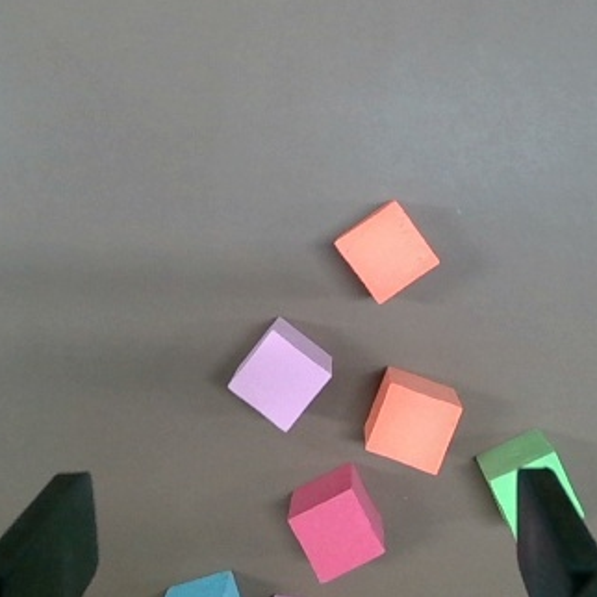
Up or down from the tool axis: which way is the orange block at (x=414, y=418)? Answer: down
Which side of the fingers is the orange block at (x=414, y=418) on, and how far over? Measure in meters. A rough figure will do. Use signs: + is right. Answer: 0.06
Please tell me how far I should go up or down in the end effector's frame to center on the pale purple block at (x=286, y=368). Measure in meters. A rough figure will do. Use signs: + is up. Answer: -0.10
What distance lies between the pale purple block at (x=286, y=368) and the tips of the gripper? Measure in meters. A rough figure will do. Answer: 0.40
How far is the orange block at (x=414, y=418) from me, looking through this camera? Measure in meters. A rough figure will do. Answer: 0.57
